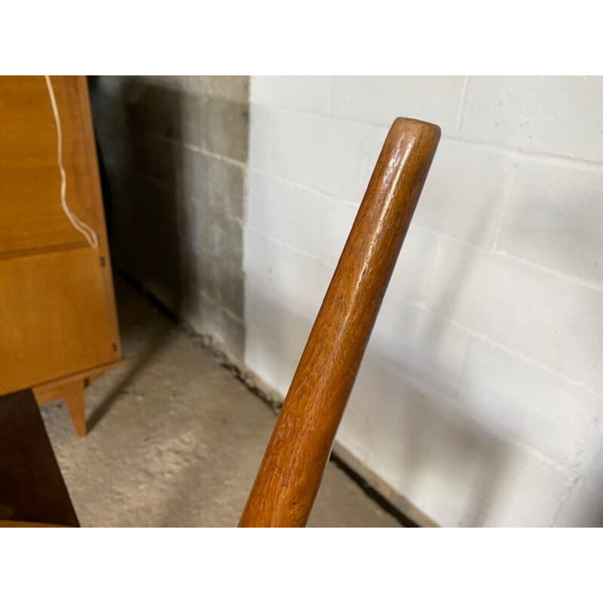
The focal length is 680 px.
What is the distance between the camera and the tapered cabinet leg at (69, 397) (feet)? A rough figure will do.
5 feet
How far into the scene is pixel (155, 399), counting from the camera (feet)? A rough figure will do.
6 feet
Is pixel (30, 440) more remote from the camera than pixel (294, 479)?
yep
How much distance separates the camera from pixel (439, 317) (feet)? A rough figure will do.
4 feet
